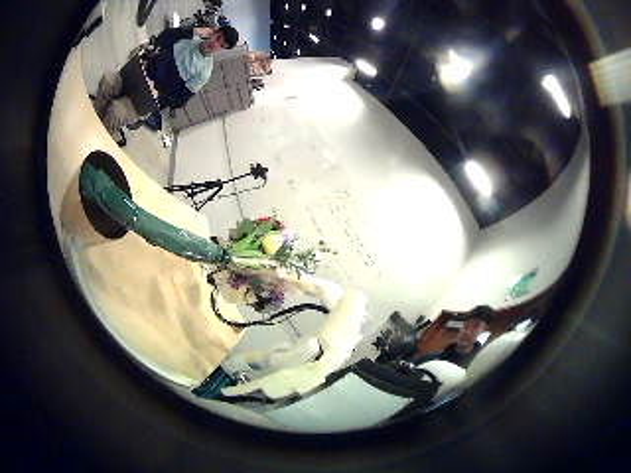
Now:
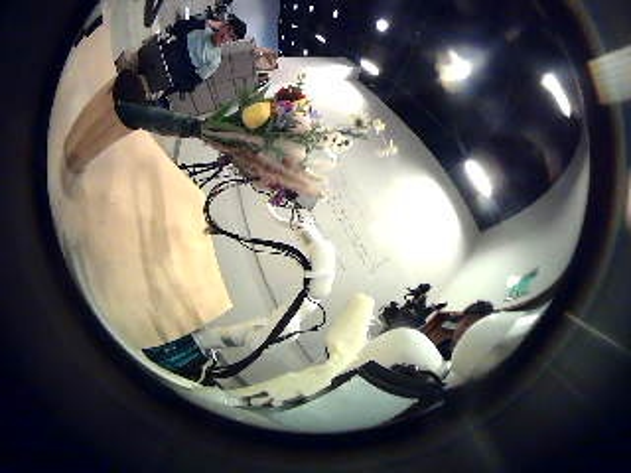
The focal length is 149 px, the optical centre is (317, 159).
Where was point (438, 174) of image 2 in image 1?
[438, 174]
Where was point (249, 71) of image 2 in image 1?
[242, 78]
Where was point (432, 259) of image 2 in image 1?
[435, 261]
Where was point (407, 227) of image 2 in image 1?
[409, 232]
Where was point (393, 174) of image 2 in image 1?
[392, 176]
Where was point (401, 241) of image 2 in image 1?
[404, 246]
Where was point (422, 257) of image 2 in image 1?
[425, 260]
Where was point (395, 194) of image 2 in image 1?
[397, 199]
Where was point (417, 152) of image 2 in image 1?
[416, 153]
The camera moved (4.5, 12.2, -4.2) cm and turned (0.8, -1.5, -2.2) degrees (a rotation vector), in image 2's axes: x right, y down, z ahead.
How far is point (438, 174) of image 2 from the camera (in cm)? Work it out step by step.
Match in image 1: (438, 174)
Lens distortion: too large to triangulate
Estimated depth: about 191.9 cm
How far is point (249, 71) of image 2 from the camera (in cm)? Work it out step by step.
Match in image 1: (242, 78)
Lens distortion: too large to triangulate
Estimated depth: about 182.4 cm
